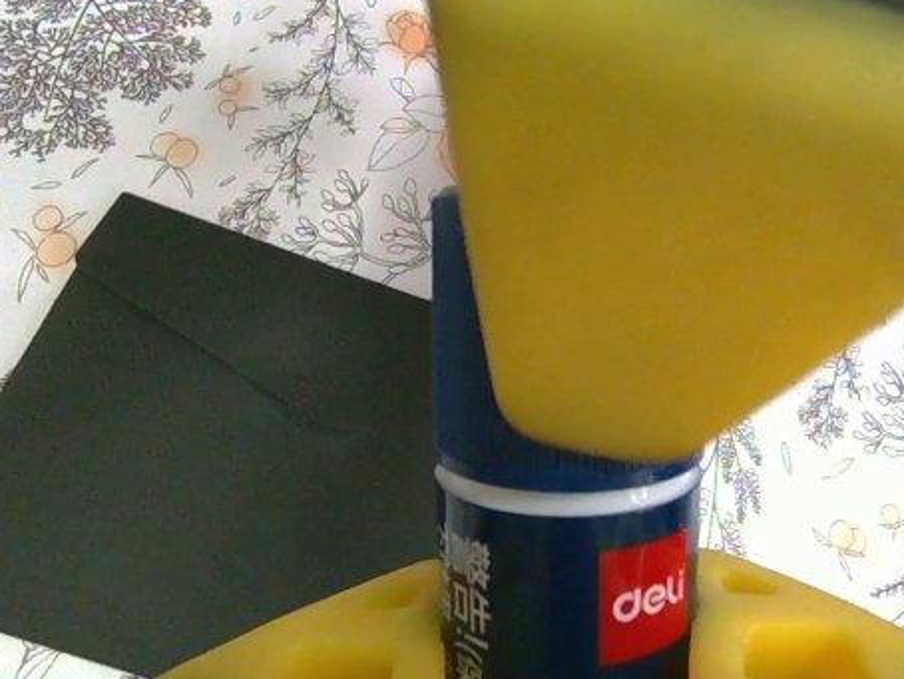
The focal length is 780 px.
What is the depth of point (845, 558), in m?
0.25
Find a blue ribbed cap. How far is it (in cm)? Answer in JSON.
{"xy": [478, 447], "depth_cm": 6.4}
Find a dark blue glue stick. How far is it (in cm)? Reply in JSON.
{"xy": [568, 546], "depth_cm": 6.2}
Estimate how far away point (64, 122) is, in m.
0.25
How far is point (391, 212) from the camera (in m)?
0.26
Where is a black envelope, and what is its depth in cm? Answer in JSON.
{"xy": [200, 456], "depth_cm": 22.0}
